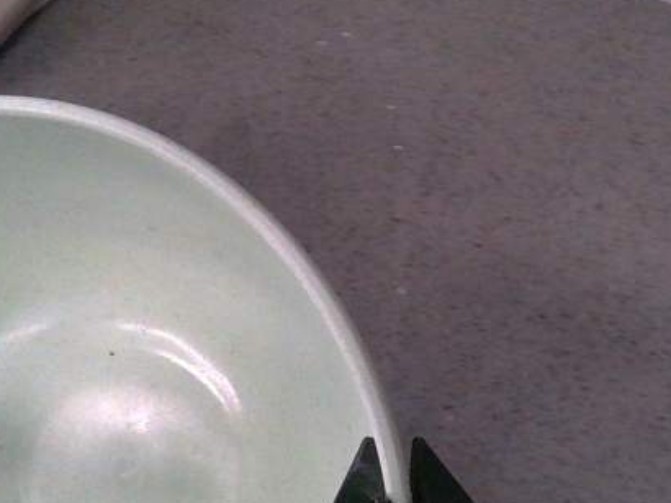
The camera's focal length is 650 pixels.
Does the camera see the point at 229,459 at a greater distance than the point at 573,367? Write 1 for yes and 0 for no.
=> 0
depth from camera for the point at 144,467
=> The z-distance from the camera to the point at 144,467 is 0.139 metres.
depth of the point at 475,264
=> Measured from the camera, the point at 475,264 is 0.303 metres away.
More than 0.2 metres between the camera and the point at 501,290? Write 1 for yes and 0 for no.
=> 1
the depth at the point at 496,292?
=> Looking through the camera, the point at 496,292 is about 0.296 metres away.
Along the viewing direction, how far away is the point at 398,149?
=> The distance from the camera to the point at 398,149 is 0.335 metres.
